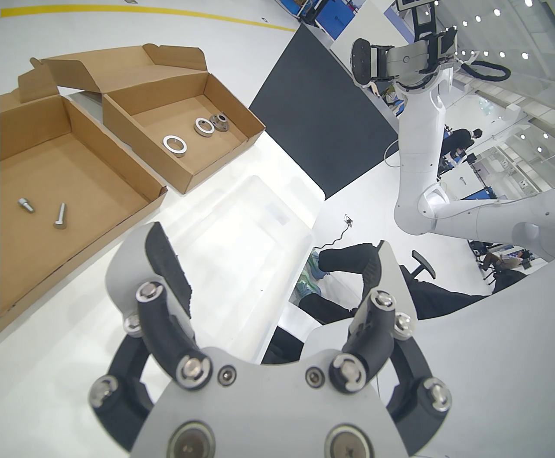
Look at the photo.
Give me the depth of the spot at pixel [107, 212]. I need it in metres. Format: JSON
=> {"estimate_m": 0.331}
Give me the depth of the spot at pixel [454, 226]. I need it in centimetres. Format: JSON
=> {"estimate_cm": 44.5}
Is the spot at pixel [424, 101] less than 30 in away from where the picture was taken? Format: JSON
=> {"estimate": true}
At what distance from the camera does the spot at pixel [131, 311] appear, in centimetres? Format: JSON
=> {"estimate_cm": 7.8}
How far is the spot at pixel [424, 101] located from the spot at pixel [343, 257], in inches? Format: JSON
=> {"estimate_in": 39.0}
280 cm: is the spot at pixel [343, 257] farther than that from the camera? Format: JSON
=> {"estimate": false}
